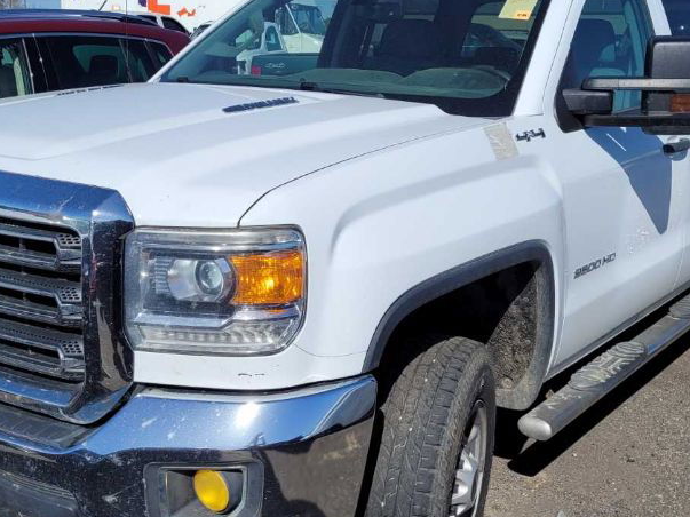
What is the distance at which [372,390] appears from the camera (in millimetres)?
2570

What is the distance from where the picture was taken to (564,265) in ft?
11.2

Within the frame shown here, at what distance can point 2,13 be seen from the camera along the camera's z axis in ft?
18.3

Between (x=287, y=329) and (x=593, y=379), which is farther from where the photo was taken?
(x=593, y=379)

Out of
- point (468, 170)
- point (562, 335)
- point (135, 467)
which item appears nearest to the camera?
point (135, 467)

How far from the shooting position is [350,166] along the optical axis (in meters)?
2.67

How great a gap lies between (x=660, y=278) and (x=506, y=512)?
48.4 inches

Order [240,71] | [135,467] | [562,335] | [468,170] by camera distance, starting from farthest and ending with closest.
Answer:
[240,71] > [562,335] > [468,170] > [135,467]

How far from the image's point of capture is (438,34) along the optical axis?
3.86m

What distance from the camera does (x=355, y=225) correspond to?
8.34ft

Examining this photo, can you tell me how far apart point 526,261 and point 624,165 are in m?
0.84

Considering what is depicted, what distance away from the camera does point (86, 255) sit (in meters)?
2.43

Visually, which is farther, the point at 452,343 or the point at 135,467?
the point at 452,343

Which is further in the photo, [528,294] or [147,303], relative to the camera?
[528,294]

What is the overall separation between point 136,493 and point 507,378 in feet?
5.00

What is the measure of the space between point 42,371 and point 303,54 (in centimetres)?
208

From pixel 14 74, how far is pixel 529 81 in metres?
2.90

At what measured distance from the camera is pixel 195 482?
8.14 ft

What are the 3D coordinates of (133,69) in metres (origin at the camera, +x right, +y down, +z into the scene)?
(-1.23, -1.10, 5.90)

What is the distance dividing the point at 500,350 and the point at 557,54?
1072mm

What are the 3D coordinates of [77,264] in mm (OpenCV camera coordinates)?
(-645, 15, 2449)

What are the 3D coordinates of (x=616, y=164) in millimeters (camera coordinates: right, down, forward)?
(1008, -351, 3734)

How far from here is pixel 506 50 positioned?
3647mm
